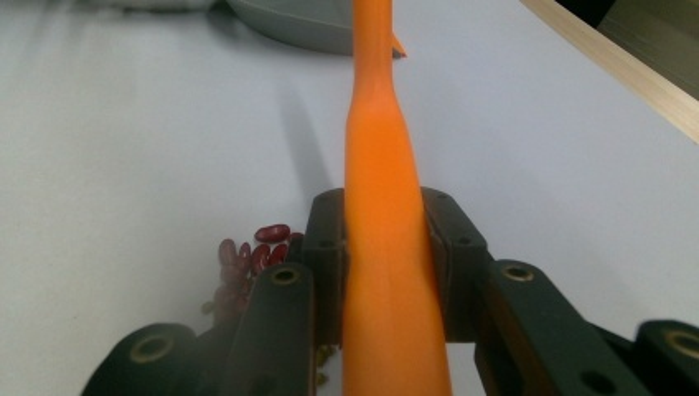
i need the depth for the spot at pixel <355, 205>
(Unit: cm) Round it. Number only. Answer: 9
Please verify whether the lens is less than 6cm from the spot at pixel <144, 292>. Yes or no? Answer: No
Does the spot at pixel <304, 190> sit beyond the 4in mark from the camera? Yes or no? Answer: Yes
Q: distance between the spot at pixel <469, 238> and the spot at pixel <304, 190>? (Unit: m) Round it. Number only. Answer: 0.12
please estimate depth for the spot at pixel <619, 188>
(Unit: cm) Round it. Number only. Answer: 21
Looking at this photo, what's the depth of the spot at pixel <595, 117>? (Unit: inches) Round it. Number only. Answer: 10
